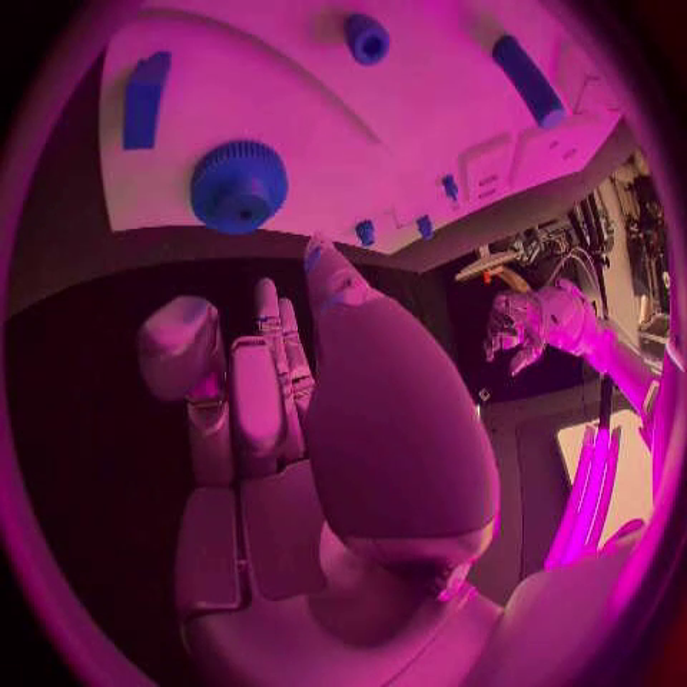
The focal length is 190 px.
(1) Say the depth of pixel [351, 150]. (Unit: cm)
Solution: 10.4 centimetres
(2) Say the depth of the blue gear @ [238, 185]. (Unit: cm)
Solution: 8.2 centimetres
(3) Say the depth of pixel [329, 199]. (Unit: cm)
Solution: 15.0 centimetres
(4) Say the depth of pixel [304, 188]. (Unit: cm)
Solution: 12.6 centimetres
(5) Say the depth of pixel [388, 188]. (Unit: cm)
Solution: 15.5 centimetres
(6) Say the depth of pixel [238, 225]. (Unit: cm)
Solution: 10.5 centimetres
